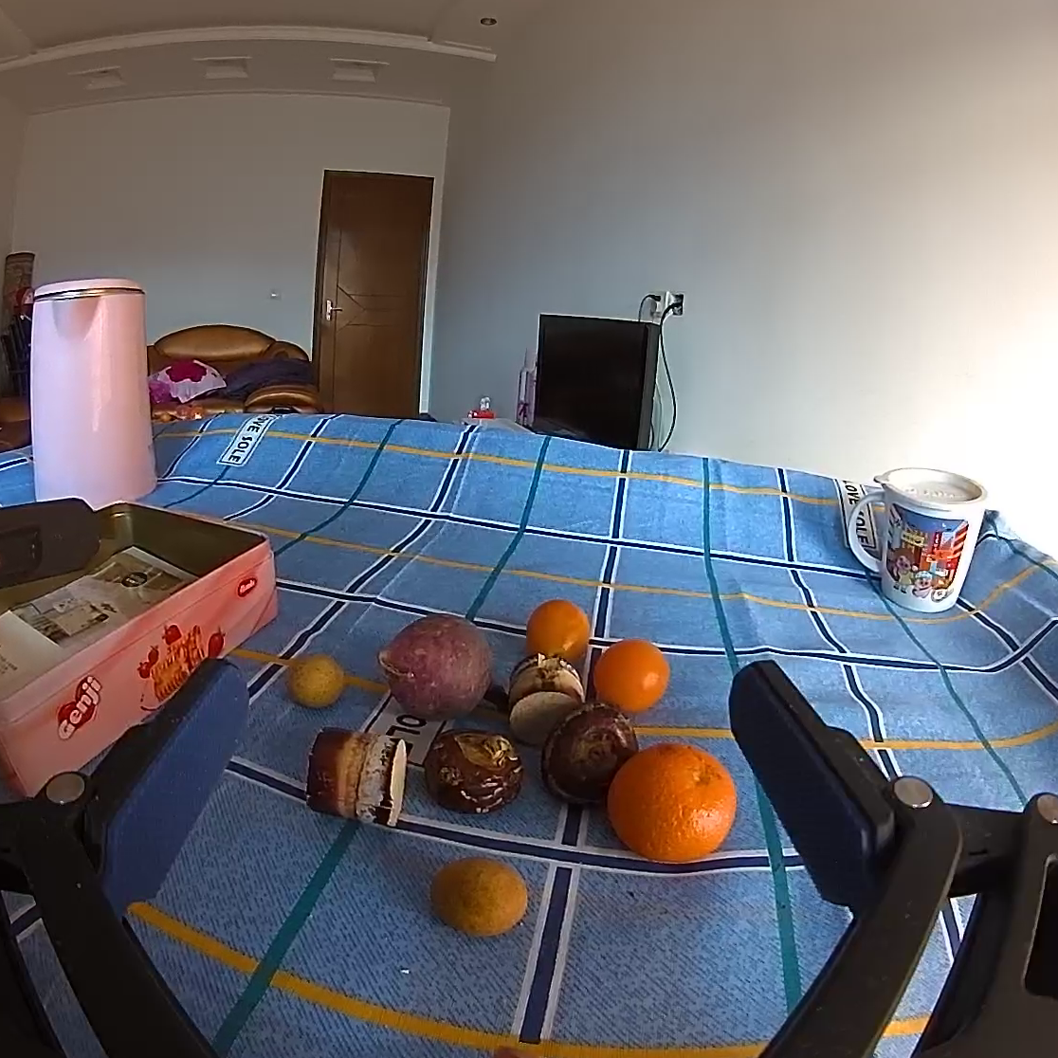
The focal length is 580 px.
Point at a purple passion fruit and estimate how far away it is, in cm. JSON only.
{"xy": [434, 665], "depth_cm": 23.4}
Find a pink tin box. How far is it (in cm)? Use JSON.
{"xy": [100, 657], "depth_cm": 19.7}
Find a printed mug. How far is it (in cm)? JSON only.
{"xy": [927, 539], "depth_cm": 34.8}
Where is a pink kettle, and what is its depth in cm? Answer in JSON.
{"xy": [93, 392], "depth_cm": 44.3}
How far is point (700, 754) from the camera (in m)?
0.186
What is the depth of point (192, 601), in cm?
25.4
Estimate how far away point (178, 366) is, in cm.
333.2
